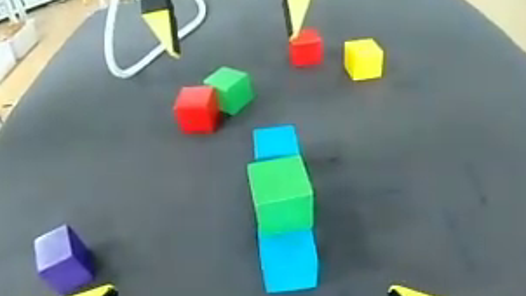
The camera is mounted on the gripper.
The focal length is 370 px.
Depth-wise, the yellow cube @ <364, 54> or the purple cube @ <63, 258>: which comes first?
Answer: The nearer one is the purple cube.
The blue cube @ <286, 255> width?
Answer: Looks like 29 millimetres.
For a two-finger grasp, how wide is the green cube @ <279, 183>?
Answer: About 29 millimetres, judging by the image.
